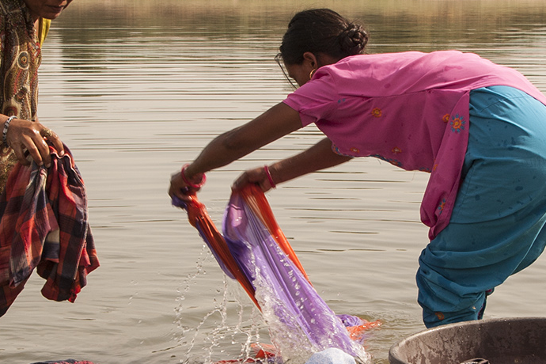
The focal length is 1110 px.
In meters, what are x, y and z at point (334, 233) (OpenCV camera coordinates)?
(0.41, 0.35, 7.48)

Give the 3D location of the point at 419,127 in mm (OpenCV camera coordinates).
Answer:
(535, -199, 4060)

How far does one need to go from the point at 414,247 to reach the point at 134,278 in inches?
70.9

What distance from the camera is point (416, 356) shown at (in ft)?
12.8

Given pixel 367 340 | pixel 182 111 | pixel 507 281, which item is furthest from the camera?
pixel 182 111

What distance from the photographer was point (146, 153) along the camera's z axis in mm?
10318

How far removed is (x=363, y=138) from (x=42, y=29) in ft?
4.25

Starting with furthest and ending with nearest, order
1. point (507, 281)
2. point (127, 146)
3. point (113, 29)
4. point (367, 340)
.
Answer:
point (113, 29) → point (127, 146) → point (507, 281) → point (367, 340)

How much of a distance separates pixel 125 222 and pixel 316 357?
396 cm

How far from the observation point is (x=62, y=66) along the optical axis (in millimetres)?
17979

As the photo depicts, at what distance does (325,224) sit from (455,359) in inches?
146

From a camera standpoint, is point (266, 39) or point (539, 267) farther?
point (266, 39)

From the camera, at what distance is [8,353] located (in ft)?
17.1

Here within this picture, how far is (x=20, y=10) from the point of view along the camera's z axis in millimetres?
4137

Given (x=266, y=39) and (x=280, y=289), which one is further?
(x=266, y=39)

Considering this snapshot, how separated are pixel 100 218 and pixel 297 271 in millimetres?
3330

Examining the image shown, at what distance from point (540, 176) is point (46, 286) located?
6.48 ft

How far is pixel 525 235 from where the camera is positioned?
3997 mm

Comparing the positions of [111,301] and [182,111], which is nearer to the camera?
[111,301]

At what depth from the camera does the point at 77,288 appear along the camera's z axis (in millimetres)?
4470

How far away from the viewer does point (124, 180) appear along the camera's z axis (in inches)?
363

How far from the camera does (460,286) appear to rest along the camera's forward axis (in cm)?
411

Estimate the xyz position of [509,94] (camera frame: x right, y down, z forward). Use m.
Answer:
(0.85, -0.31, 3.97)
